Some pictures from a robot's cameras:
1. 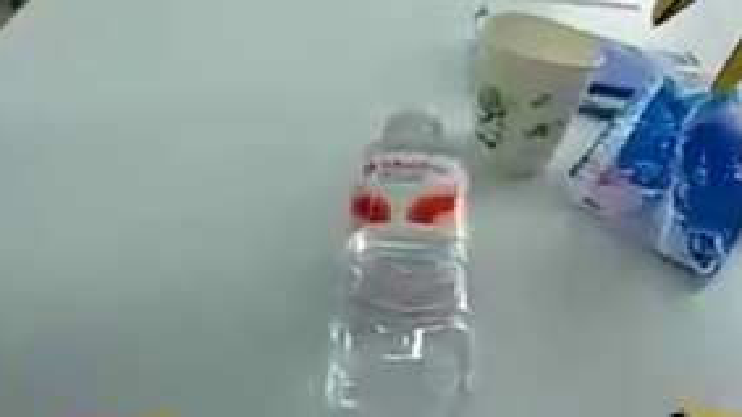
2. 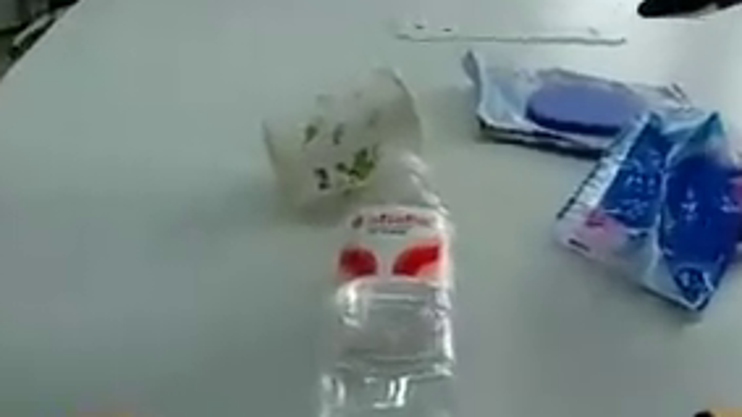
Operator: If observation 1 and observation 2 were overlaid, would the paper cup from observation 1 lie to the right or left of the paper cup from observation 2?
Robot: Right
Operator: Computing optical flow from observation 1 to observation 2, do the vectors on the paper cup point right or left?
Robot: Left
